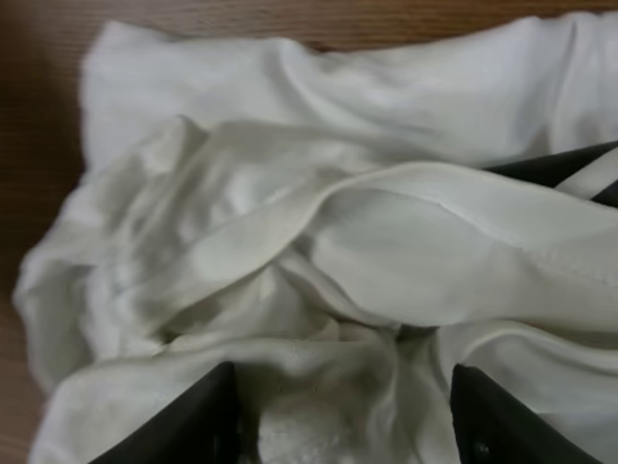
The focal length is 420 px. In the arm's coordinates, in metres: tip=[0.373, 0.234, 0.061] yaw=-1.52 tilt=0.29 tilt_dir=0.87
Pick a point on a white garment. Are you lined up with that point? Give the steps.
White garment: at (285, 223)
Going straight down, the gripper lands at: (357, 372)
Error right in the picture ≈ -0.020 m
Error up in the picture ≈ 0.034 m
Picture right, in the arm's axes = (cos(yaw), sin(yaw)) = (cos(-1.52), sin(-1.52)) = (0.051, -0.999)
Picture up, in the arm's axes = (-sin(yaw), cos(yaw)) = (0.999, 0.051)
Move = error right × picture right + error up × picture up = -0.020 × (0.051, -0.999) + 0.034 × (0.999, 0.051) = (0.033, 0.022) m
Target = tip + move = (0.373, 0.234) + (0.033, 0.022) = (0.406, 0.256) m
Length of the move = √(0.033² + 0.022²) = 0.040 m
Lined up (within 0.02 m)? 0.040 ≥ 0.02, so no
